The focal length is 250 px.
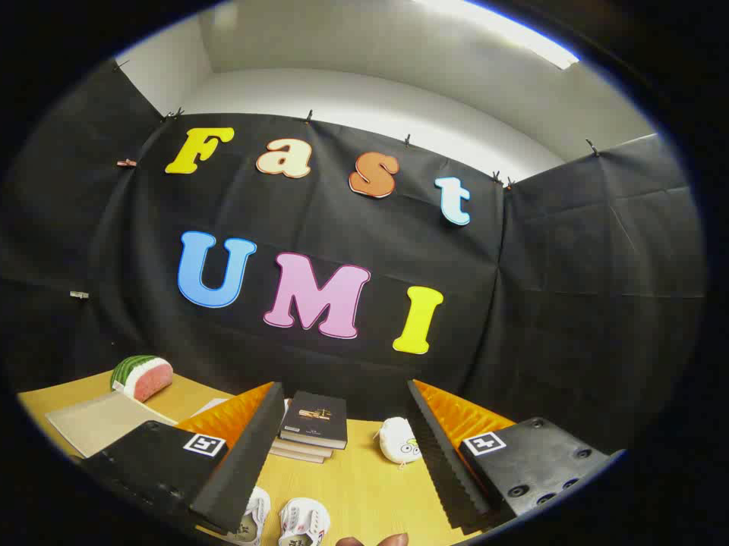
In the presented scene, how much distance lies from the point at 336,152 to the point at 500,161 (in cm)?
112.0

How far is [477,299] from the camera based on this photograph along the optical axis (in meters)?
1.08

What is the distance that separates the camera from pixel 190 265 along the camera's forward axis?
0.83 m

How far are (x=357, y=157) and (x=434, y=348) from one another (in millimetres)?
1046

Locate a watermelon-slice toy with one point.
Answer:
[142, 377]

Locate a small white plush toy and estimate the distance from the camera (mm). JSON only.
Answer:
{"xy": [399, 441], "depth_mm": 532}

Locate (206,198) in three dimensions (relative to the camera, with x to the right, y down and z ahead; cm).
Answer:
(-67.8, -38.3, 87.8)

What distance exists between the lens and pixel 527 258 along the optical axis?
1.05 metres

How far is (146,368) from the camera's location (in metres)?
0.49

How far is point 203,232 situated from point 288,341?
0.62m

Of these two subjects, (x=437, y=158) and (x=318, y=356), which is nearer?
(x=318, y=356)

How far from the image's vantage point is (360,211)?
100.7 cm

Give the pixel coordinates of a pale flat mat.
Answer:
[92,425]

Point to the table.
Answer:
[350, 485]

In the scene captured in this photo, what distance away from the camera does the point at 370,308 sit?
38.15 inches

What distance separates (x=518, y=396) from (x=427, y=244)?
34.91 inches

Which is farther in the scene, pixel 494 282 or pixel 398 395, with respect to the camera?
pixel 494 282

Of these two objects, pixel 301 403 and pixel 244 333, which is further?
pixel 244 333

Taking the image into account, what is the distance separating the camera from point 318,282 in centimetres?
93.7

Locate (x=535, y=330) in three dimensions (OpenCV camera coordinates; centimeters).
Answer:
(76.0, 27.7, 88.3)

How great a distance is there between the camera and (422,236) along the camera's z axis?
1.06 m
